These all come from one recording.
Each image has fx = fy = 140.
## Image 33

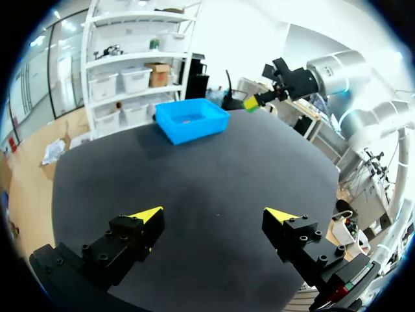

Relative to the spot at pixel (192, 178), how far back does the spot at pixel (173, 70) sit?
Approx. 1.232 m.
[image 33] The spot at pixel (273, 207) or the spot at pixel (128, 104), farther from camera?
The spot at pixel (128, 104).
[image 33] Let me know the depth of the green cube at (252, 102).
Approx. 0.285 m.
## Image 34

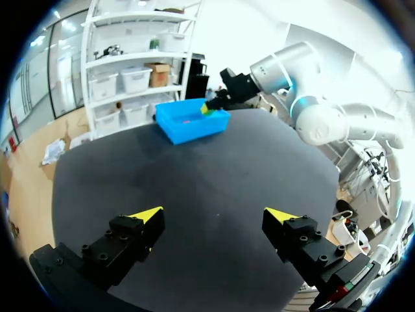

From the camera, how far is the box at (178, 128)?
Approx. 0.375 m.
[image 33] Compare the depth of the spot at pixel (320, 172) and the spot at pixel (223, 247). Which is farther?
The spot at pixel (320, 172).
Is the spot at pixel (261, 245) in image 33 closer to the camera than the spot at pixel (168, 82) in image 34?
Yes.
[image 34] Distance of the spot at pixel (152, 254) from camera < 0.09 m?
No.
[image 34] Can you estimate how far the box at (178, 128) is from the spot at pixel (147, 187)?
Approx. 0.185 m.
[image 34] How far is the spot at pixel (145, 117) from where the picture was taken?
Approx. 1.399 m.
